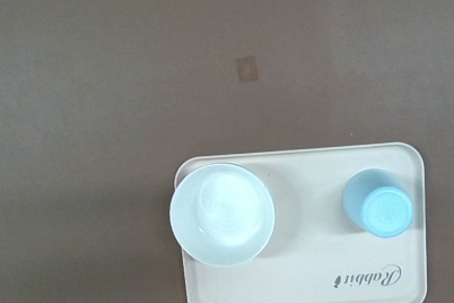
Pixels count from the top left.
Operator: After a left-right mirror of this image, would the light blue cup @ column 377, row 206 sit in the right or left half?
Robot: Left
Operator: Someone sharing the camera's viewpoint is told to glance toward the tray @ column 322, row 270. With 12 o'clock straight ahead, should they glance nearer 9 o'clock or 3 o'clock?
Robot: 3 o'clock
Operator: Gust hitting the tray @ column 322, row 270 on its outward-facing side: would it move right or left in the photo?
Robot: Left
